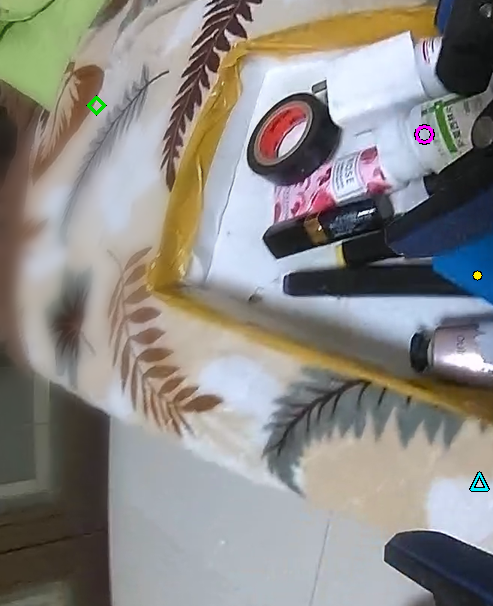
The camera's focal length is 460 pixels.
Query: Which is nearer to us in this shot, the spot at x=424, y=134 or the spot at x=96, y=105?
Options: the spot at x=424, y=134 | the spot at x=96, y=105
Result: the spot at x=424, y=134
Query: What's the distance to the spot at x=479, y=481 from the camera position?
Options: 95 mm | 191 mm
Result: 191 mm
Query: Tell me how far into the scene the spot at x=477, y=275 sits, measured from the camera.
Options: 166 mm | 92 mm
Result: 166 mm
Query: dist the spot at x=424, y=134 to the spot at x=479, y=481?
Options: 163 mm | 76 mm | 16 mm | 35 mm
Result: 163 mm
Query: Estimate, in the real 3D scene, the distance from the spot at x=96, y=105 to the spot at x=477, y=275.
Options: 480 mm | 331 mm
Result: 480 mm
